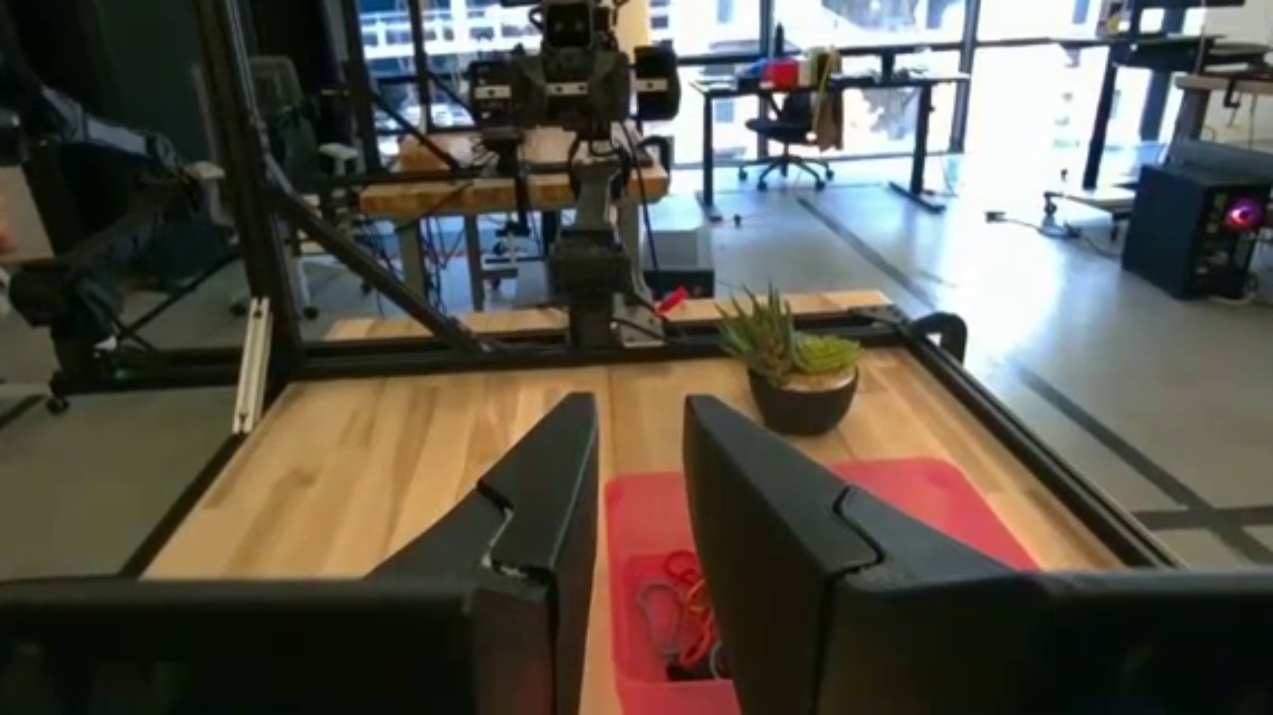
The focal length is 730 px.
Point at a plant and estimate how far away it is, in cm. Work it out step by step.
Pixel: (785, 354)
Opposite edges: (733, 310), (833, 376)
Size in pixels = √((833 - 733)² + (376 - 310)²) = 120 px
Actual size ≈ 11.3 cm
Depth = focal length · actual size / size in pixels = 730 · 11.3 / 120 = 68.7 cm
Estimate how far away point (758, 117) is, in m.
4.34
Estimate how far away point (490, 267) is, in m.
2.74
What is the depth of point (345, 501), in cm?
62.5
